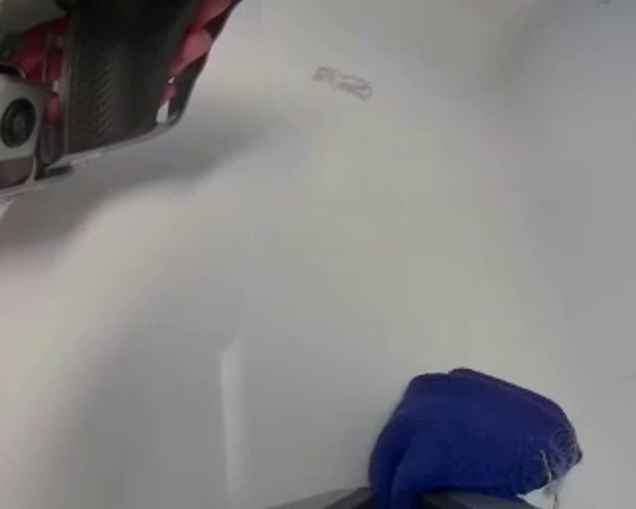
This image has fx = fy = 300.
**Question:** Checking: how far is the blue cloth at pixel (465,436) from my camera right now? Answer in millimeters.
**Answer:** 84 millimeters from the camera.

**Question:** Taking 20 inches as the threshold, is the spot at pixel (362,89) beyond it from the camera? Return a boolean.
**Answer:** False

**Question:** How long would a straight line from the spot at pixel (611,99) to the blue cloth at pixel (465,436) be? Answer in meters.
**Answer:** Roughly 0.343 meters.

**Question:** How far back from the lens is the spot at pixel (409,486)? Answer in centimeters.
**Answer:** 7.9 centimeters or so.

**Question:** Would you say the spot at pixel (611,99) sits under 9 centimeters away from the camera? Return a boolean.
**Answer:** False

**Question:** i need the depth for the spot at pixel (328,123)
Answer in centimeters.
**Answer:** It's roughly 25.0 centimeters from the lens.

